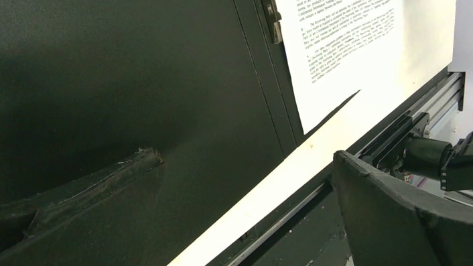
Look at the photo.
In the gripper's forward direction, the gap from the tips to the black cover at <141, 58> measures 6 centimeters.
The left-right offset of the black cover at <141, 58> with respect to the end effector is 6 centimeters left.
